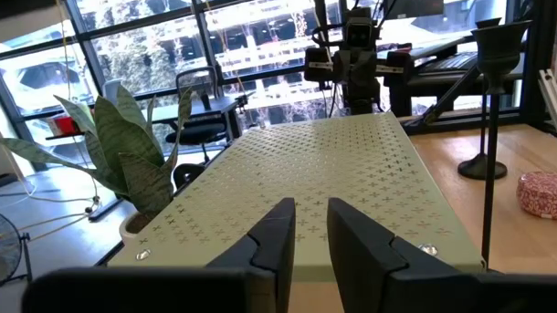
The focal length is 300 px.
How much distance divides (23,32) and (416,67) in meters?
5.172

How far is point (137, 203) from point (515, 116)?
2.609 feet

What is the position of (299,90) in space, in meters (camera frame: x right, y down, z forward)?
(0.252, -0.806, 3.632)

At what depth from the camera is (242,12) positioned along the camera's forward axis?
11.293ft

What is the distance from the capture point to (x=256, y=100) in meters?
3.755

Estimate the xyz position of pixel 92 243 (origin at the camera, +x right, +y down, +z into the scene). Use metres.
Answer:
(-1.469, 0.686, 2.327)

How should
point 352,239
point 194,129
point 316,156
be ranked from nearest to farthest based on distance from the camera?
1. point 352,239
2. point 316,156
3. point 194,129

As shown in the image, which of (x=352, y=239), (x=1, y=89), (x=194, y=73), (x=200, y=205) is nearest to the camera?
(x=352, y=239)

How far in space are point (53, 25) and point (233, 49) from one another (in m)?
2.539

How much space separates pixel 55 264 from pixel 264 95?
104.06 inches

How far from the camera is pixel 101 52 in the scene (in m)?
3.946

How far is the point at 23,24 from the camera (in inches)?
158.67

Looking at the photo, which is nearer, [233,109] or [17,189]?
[233,109]

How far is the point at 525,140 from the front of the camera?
1.884ft

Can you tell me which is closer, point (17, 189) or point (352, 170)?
point (352, 170)

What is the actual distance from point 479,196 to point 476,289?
1.557 feet

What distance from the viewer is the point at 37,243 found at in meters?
2.480

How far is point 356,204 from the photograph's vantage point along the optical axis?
205mm

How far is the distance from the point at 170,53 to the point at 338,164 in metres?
4.023

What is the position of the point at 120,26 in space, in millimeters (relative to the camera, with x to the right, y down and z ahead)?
(-2029, -1660, 3788)

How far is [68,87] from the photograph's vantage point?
4.136 metres

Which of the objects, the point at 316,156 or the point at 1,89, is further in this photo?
the point at 1,89

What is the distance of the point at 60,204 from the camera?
3222 millimetres
